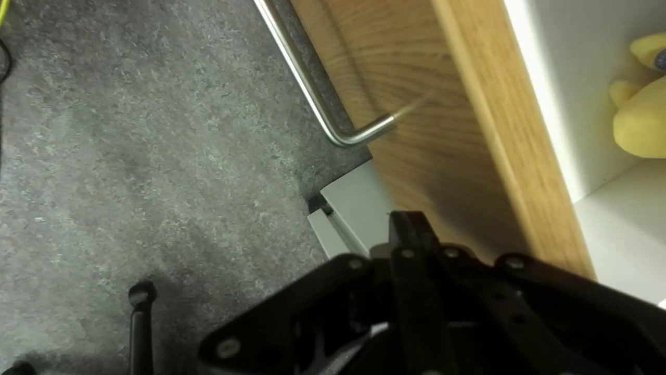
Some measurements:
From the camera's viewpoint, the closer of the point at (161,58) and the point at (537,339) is the point at (537,339).
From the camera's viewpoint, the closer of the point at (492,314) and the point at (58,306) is the point at (492,314).
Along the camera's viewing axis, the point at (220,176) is 91.9 cm out.
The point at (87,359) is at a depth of 96.0 cm.
